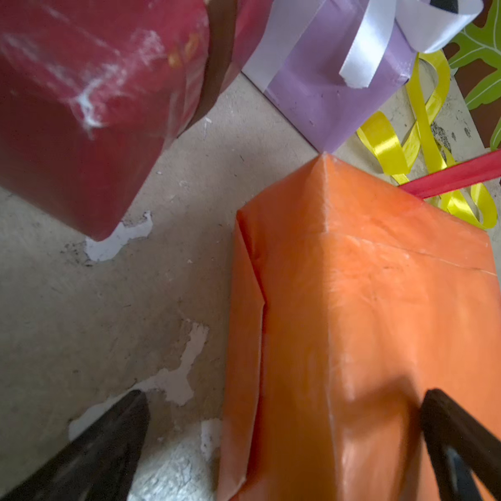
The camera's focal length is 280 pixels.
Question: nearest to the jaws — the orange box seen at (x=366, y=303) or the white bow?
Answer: Given the orange box and the white bow, the closer one to the gripper is the orange box.

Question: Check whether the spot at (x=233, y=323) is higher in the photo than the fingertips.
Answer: Yes.

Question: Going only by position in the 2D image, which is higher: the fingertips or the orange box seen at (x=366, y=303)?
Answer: In the 2D image, the orange box seen at (x=366, y=303) appears higher than the fingertips.

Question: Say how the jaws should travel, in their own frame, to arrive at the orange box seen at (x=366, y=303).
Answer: The TCP reaches the orange box seen at (x=366, y=303) after a tool-frame translation of 0.027 m to the right, 0.027 m up and 0.018 m forward.

